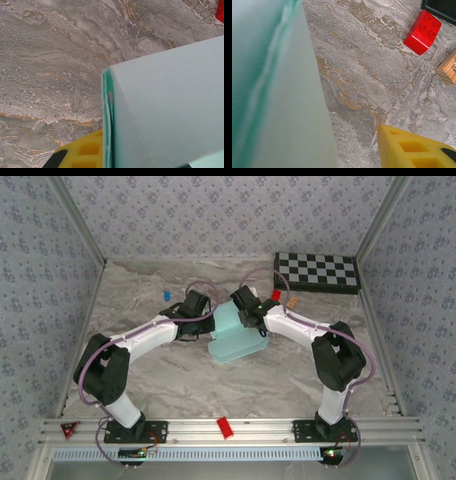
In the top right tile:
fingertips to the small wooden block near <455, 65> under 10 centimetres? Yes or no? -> no
